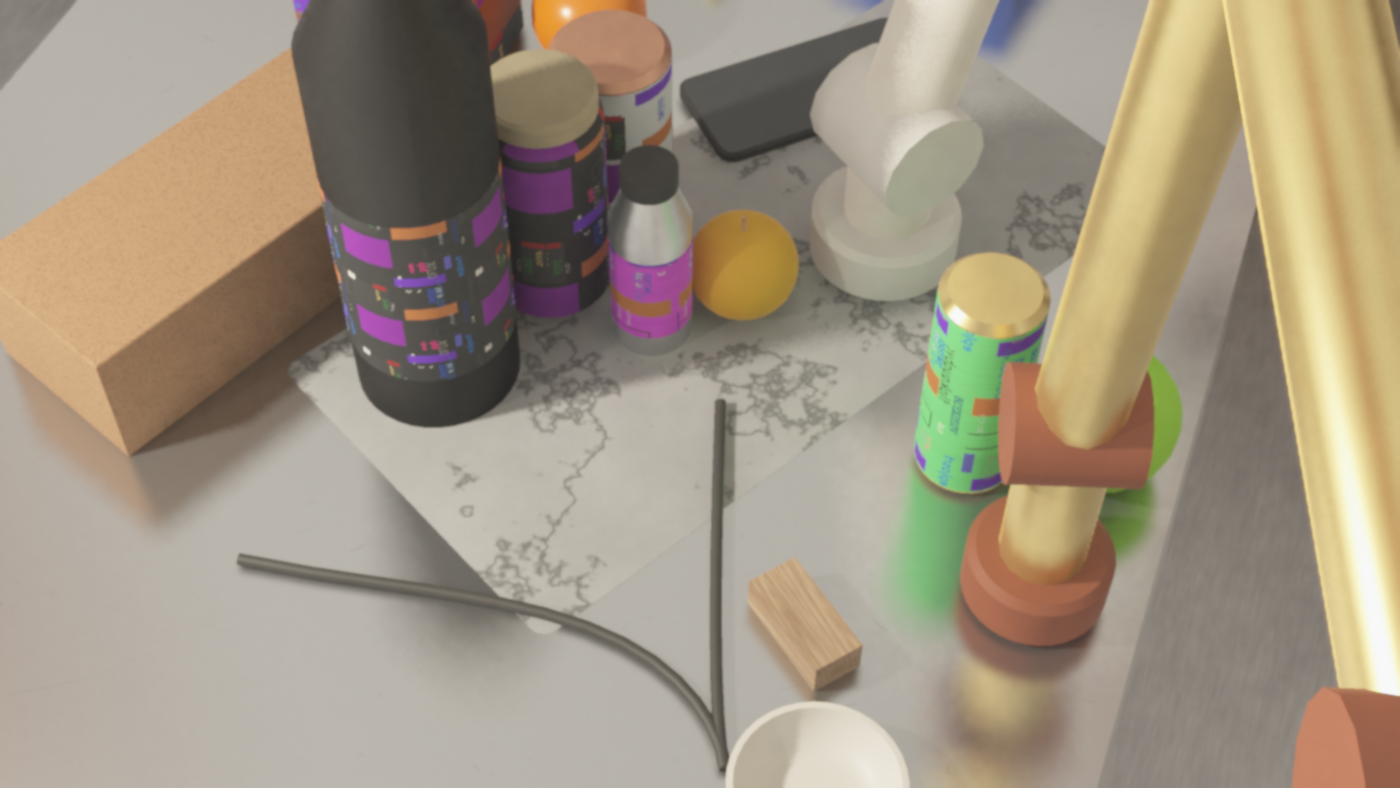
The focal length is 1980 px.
### depth from camera for the jar located at [553, 180]
Report lengths in m.
about 1.005 m

### Need depth of the surface at [1047, 670] from the camera. Report lengths in m.
about 0.961 m

### Estimate how far from the lens the surface at [102, 502] is. Report lengths in m.
about 1.018 m

### Any idea how far the block located at [804, 623] is from the jar located at [553, 180]? Report lengths in m.
about 0.257 m

### please estimate depth for the can located at [972, 365]
Report lengths in m.
about 0.940 m

### Report the depth value at the block located at [804, 623]. Report lengths in m.
about 0.953 m

### Please estimate how far the can located at [972, 365] lies from the surface at [327, 771]. Report lengths in m.
about 0.358 m

